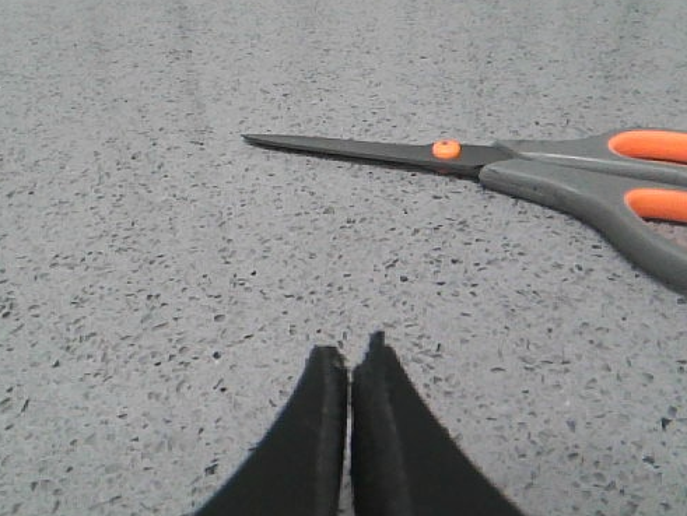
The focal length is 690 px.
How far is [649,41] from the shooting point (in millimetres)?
329

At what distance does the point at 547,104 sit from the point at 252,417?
188mm

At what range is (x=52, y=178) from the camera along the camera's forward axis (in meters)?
0.259

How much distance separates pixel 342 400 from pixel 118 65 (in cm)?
29.5

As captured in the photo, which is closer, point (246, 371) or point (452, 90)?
point (246, 371)

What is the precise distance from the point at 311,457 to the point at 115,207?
0.183 m

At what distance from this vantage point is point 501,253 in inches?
8.33

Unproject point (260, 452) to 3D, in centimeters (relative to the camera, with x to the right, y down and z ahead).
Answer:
(-0.9, 2.2, 8.2)

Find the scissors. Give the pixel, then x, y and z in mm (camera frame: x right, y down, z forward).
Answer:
[575,172], at (77, -28, 227)

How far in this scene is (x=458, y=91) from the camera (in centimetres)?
29.9

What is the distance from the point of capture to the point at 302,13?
0.388m

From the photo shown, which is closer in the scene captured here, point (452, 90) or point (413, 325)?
point (413, 325)

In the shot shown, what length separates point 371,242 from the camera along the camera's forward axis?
0.219 metres

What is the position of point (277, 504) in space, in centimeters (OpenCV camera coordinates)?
(-0.7, 2.4, 7.2)

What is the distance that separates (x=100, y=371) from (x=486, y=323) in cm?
10.2

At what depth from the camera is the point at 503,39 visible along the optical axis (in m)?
0.342

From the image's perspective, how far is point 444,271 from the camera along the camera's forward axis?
20.6 cm

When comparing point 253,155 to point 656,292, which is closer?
point 656,292
